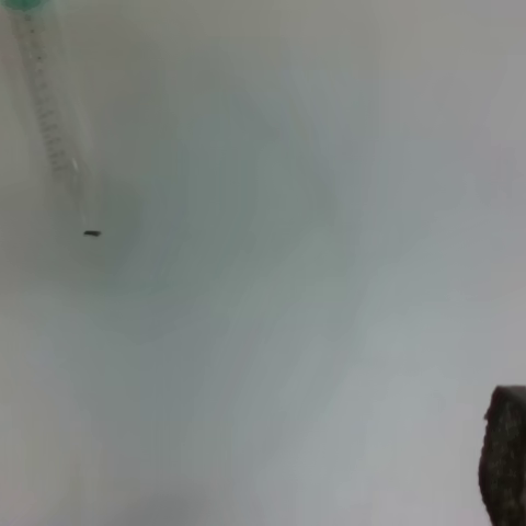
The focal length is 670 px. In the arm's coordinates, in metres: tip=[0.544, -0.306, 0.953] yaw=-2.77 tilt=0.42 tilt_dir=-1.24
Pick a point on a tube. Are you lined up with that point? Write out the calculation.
Tube: at (48, 104)
Where the gripper would land: (195, 334)
Gap right in the image ≈ -0.073 m
Gap up in the image ≈ 0.112 m
Image right, in the arm's axes = (cos(yaw), sin(yaw)) = (cos(-2.77), sin(-2.77)) = (-0.932, -0.363)
Image up, in the arm's axes = (-sin(yaw), cos(yaw)) = (0.363, -0.932)
Move = gap right · image right + gap up · image up = -0.073 · (-0.932, -0.363) + 0.112 · (0.363, -0.932) = (0.109, -0.078) m
New position = tip + move = (0.544, -0.306) + (0.109, -0.078) = (0.653, -0.384) m
Length of the move = √(0.109² + (-0.078)²) = 0.134 m
Lined up (within 0.02 m)? 0.134 ≥ 0.02, so no
